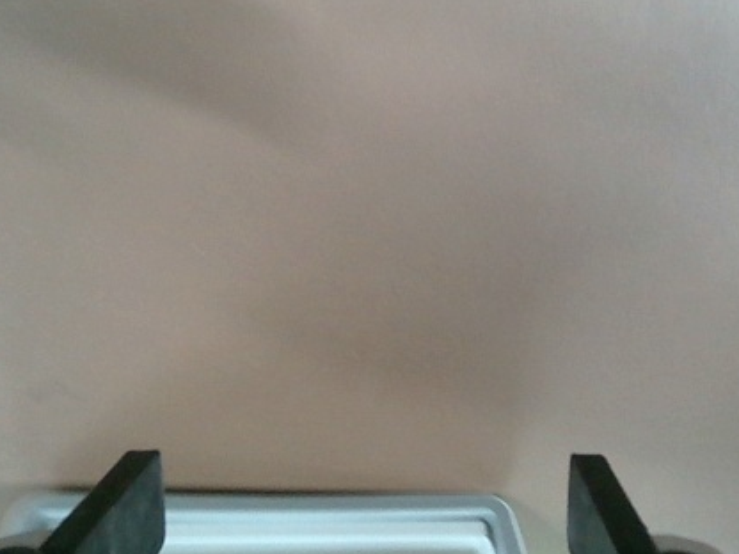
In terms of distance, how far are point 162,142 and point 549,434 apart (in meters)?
0.275

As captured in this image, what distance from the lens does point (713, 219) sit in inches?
12.44

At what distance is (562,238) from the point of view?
319 mm

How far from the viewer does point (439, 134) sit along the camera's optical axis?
28.2 centimetres

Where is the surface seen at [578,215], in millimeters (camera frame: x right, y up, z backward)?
(96, 28, -311)

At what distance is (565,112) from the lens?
0.278 metres

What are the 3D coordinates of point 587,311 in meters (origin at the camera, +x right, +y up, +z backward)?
(0.112, -0.018, -0.349)

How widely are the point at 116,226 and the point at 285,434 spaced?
6.14 inches

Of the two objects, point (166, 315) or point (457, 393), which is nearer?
point (166, 315)

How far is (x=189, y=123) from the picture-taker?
0.898 ft

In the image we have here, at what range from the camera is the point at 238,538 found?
1.331ft

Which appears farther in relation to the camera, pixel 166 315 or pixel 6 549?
pixel 166 315

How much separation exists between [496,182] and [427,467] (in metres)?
0.201

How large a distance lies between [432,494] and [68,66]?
32.1cm

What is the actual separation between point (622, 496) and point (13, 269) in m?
0.279

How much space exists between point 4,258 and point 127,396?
98mm

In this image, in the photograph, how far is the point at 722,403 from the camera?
0.401 m

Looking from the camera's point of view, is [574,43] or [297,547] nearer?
[574,43]

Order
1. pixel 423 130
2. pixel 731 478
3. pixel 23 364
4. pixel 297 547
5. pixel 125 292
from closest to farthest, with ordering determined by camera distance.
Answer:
pixel 423 130 < pixel 125 292 < pixel 23 364 < pixel 297 547 < pixel 731 478

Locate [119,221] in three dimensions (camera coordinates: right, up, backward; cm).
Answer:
(-10.7, 2.4, -30.0)

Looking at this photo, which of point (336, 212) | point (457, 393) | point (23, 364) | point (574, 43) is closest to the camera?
point (574, 43)

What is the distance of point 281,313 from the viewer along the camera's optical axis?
1.109ft

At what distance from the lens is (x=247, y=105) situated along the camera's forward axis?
0.270 metres
